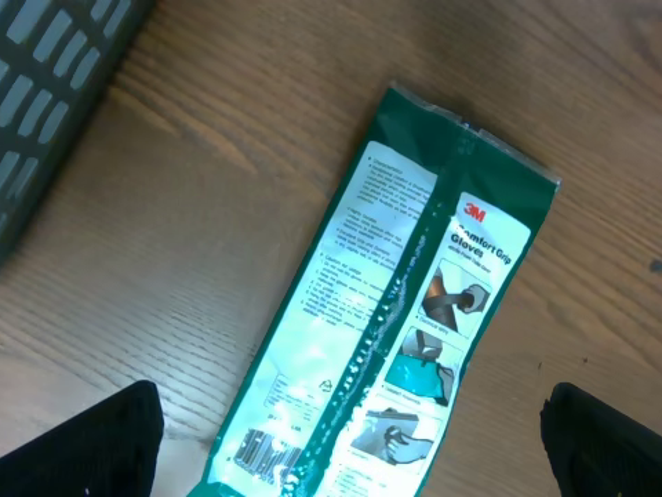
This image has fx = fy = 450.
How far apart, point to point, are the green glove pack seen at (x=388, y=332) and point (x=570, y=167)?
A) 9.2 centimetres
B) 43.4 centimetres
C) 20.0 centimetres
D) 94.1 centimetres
C) 20.0 centimetres
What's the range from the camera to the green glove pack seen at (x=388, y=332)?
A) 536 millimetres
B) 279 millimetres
B) 279 millimetres
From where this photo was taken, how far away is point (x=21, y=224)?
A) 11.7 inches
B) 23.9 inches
A) 11.7 inches
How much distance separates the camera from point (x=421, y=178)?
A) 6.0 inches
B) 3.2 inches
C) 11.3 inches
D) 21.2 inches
C) 11.3 inches
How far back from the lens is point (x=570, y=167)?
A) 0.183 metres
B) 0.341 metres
B) 0.341 metres
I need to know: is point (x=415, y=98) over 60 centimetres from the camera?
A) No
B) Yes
A) No
